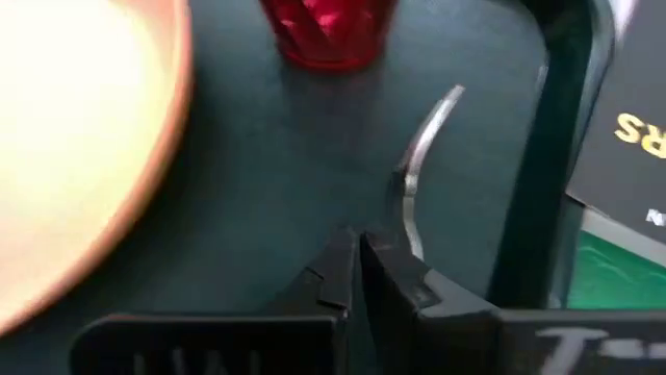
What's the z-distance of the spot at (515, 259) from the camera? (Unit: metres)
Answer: 0.144 m
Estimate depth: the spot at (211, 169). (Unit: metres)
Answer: 0.173 m
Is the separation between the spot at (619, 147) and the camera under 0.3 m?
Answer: yes
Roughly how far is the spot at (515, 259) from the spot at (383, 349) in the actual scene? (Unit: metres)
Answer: 0.093 m
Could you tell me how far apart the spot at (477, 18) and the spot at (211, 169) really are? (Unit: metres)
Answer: 0.167 m
